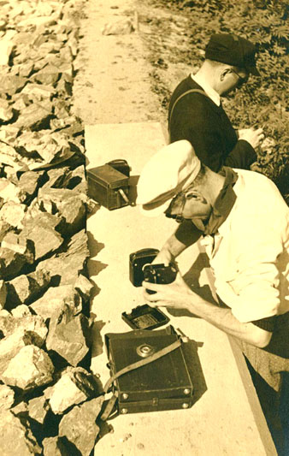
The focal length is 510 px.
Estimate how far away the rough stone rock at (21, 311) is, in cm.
407.4
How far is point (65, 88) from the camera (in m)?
7.980
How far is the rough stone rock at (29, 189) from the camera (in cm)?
581.6
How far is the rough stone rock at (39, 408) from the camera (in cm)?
334.6
